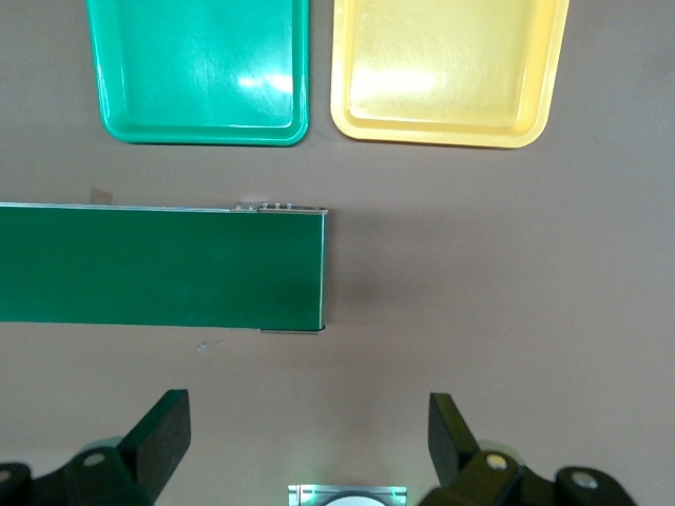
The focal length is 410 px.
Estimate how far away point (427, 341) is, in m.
0.603
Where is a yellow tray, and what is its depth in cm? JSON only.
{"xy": [429, 71], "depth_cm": 50.3}
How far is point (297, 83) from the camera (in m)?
0.498
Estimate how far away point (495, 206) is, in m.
0.550
